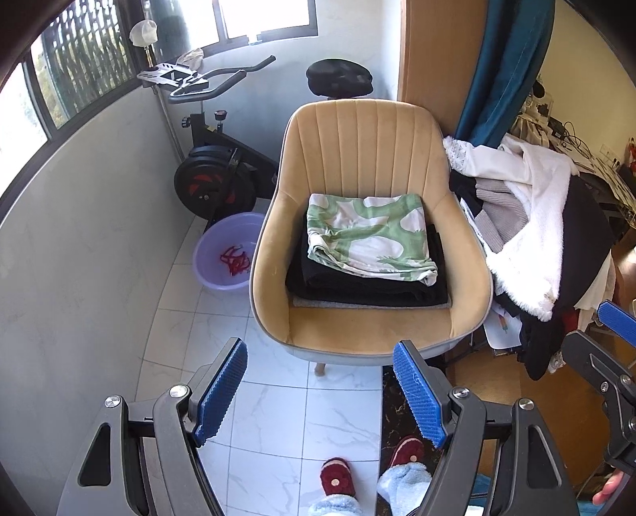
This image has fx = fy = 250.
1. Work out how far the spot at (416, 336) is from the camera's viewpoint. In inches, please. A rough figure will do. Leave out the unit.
21
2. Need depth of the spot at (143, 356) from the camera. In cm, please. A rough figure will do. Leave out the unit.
90
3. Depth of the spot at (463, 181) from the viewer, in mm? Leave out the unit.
508
